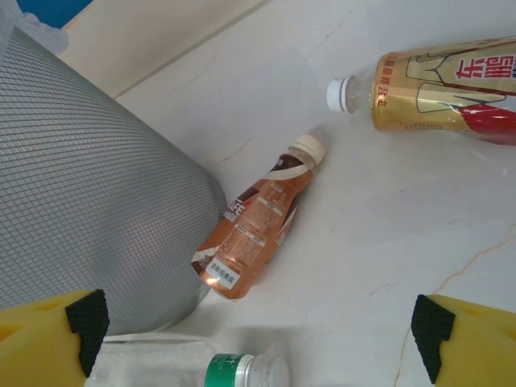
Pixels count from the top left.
the brown bottle located at column 234, row 255 long side: 163 mm
breadth of the brown bottle located at column 234, row 255: 53 mm
farther from camera (the brown bottle located at column 234, row 255 vs the golden bottle located at column 457, row 88): the brown bottle
